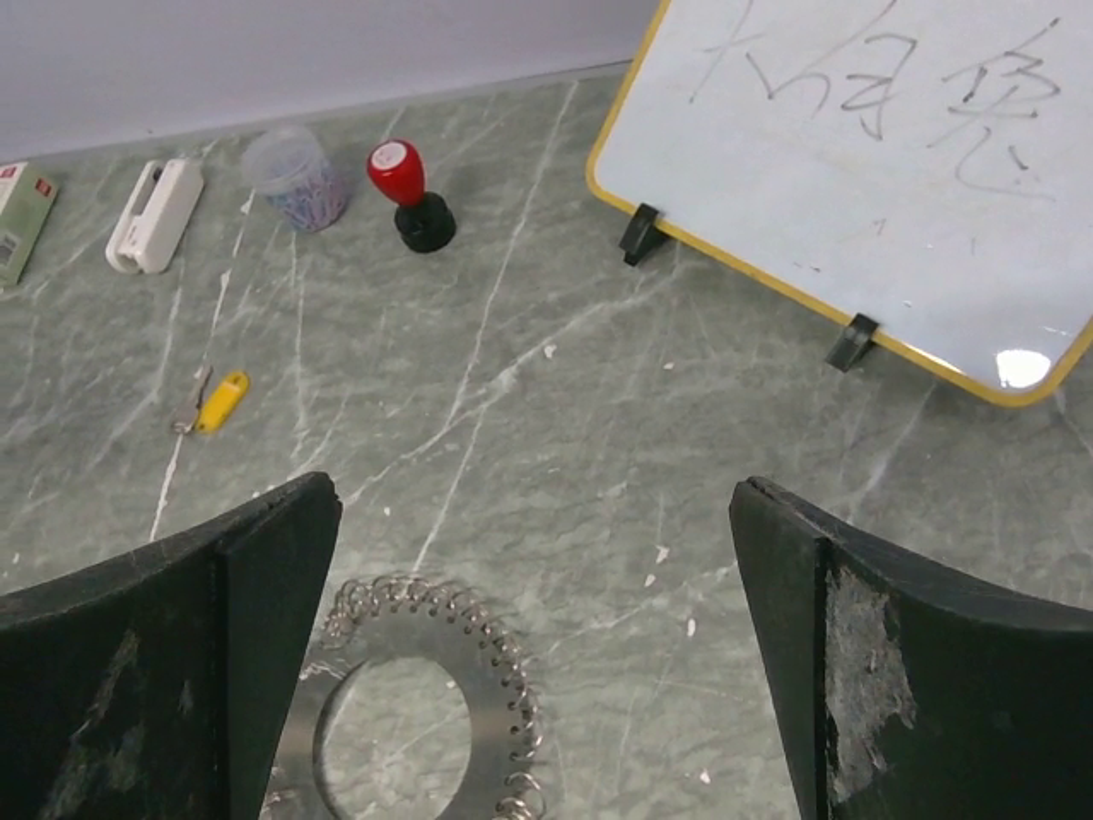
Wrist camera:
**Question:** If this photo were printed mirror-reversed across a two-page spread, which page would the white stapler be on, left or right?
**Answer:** right

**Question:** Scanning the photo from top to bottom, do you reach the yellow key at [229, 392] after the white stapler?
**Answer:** yes

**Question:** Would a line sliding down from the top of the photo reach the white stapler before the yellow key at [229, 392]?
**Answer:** yes

